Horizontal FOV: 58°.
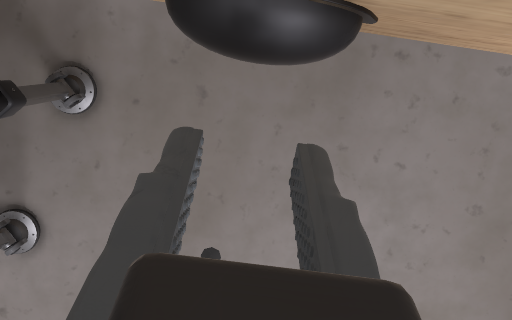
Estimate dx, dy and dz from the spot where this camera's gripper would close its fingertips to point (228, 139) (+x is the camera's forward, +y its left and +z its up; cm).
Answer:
(80.9, 5.5, 4.2)

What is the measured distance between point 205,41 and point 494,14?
115mm

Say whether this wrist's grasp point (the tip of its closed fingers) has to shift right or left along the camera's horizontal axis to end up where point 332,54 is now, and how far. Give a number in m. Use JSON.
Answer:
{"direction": "right", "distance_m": 0.038}

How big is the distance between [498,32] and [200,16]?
132mm

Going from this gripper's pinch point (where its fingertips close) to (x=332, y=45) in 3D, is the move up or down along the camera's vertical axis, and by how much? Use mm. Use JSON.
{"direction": "up", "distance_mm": 49}

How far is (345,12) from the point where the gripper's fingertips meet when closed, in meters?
0.076

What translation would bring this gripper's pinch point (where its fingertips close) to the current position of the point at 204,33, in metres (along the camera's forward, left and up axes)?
(0.028, 0.019, 0.053)

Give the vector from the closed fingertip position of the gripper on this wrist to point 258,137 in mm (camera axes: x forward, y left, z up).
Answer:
(811, -8, 46)

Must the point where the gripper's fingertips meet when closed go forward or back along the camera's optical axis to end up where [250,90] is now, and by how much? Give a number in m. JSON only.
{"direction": "forward", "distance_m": 0.795}

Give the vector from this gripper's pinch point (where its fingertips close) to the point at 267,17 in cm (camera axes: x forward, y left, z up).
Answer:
(1.6, -0.8, 5.6)

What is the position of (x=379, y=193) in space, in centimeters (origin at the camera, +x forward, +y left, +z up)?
(100.7, -27.0, -7.3)

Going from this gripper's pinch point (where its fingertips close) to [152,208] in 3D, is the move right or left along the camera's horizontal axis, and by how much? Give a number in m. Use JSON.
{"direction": "left", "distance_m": 0.022}

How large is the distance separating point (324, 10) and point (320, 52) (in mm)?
21

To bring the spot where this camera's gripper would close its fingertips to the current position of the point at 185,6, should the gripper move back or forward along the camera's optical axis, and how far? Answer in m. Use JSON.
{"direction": "forward", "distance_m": 0.023}

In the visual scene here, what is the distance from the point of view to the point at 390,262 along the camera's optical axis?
103.3 centimetres

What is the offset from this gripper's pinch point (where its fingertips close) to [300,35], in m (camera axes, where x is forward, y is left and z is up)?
(0.022, -0.021, 0.050)

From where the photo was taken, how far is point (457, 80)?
0.974 meters

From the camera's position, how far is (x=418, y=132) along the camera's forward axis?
38.93 inches

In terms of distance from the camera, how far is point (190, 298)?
44mm

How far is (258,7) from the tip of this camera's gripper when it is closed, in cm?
6.1
